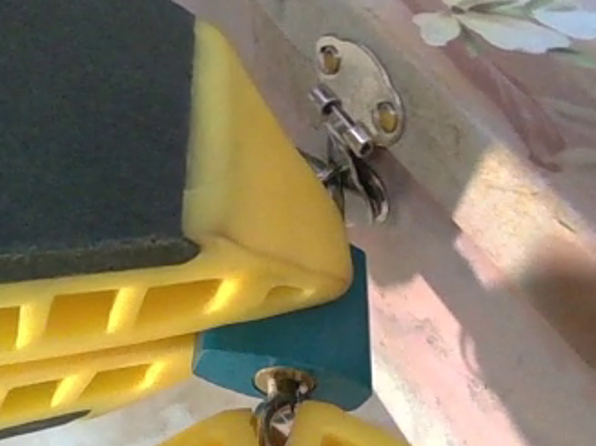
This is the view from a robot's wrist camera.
The key at [276, 412] and the pink tin at [554, 8]: how much farther off is the second one? Give it in centimeters. Spell it out.
three centimetres
How far back from the lens is pixel [203, 406]? Give it in centimeters. Spell it out.
nineteen centimetres
distance from camera to pixel [24, 142]? Give it in centimeters. Spell it out.
seven centimetres
dist the pink tin at [554, 8] to the key at [276, 412]? Give it in centimeters. Spell it out.
eight centimetres
Distance of pixel [30, 8] relative to pixel [46, 77]? Give it in centimeters. Spell it out.
one centimetre
What distance separates pixel [42, 330] from the camera? Give it in centimeters. Spell it out.
eight centimetres
What's the depth to pixel [46, 77]? Give it in centimeters. Spell it out.
seven centimetres
